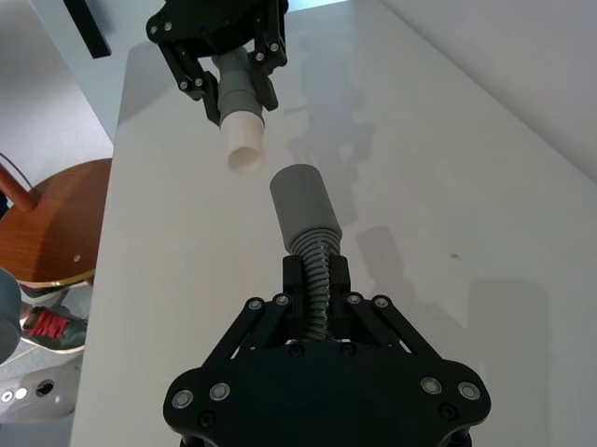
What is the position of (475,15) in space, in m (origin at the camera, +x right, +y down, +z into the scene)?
(0.231, -0.276, 0.480)

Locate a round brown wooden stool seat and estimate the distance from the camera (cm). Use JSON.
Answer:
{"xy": [52, 218], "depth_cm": 91.8}

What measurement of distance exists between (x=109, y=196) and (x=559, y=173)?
19.48 inches

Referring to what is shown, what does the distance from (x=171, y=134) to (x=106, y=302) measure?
0.262 metres

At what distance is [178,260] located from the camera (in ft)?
1.189

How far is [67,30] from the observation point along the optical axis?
2.576ft

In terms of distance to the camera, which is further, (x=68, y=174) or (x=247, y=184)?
(x=68, y=174)

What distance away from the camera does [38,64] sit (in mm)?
2780

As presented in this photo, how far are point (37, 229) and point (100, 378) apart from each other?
0.796 metres

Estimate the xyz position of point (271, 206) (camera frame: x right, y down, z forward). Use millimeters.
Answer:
(-31, -19, 401)

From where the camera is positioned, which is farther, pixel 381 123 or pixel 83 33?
pixel 83 33

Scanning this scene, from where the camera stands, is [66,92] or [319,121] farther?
[66,92]

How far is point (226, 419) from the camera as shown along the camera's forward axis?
0.328 ft

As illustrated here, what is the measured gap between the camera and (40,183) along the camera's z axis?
3.334 feet

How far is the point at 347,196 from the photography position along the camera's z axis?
399 mm

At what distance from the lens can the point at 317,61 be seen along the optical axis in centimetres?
60.3

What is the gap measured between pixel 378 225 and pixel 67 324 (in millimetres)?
1269

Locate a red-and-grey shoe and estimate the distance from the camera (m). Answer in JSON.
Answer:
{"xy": [42, 327], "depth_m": 1.190}

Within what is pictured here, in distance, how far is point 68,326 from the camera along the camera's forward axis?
1.227 m
